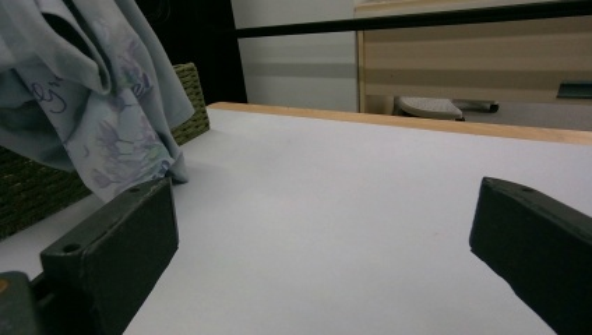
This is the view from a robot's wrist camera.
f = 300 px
1. The spot at (91,169) or the spot at (27,219), farther from camera?
the spot at (27,219)
2. Estimate the camera's range to the garment at (119,119). Roughly is fine.
roughly 29 centimetres
3. Okay, the spot at (291,59) versus the spot at (560,81): which one's closer to the camera?
the spot at (560,81)
4. How far do you reckon the garment at (119,119) is from the spot at (52,136)? Roughly is fine.
roughly 8 centimetres
5. is the spot at (475,110) nearer to camera compared to the spot at (52,136)
(yes/no)
no
6. The spot at (21,201) — depth? Roughly is fine.
roughly 34 centimetres
